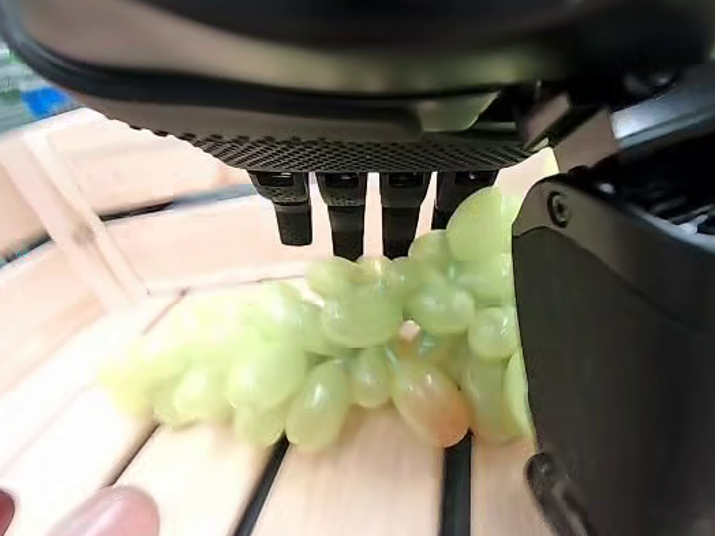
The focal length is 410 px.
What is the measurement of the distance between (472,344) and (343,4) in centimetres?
12.5

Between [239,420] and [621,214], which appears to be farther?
[239,420]

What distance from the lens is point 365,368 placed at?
162 millimetres

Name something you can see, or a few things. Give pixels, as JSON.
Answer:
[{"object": "green grapes", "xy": [349, 352]}]

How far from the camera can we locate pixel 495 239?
0.491ft

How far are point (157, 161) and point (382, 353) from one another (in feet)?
0.79

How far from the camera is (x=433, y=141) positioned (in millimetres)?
72

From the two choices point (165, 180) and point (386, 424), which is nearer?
point (386, 424)

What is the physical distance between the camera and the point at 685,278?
1.93 inches

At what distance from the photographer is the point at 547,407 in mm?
80

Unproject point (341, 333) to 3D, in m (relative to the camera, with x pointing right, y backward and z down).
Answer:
(-0.006, -0.163, 0.026)

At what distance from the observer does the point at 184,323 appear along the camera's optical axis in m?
0.19

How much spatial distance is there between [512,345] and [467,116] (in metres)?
0.10

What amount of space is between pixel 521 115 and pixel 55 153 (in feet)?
1.19

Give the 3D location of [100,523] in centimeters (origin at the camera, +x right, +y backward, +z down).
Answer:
(-8.7, -13.7, 8.7)

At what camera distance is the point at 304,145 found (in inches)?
3.01

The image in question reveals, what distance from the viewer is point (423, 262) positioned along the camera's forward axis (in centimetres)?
16.0

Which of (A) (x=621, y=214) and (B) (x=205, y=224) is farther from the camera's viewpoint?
(B) (x=205, y=224)
